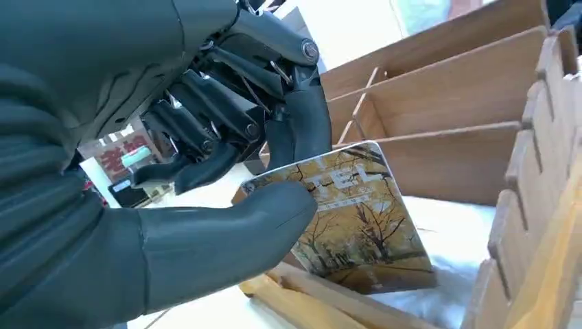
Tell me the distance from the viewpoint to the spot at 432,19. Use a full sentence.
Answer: The distance from the camera to the spot at 432,19 is 23.1in.
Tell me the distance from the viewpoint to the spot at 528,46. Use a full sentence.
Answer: The distance from the camera to the spot at 528,46 is 5.3in.
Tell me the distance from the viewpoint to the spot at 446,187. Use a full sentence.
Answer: The distance from the camera to the spot at 446,187 is 5.8in.
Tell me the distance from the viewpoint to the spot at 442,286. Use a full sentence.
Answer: The distance from the camera to the spot at 442,286 is 4.6in.
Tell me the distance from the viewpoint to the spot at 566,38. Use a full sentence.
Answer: The distance from the camera to the spot at 566,38 is 5.5in.
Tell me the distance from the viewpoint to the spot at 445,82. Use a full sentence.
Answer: The distance from the camera to the spot at 445,82 is 6.6in.
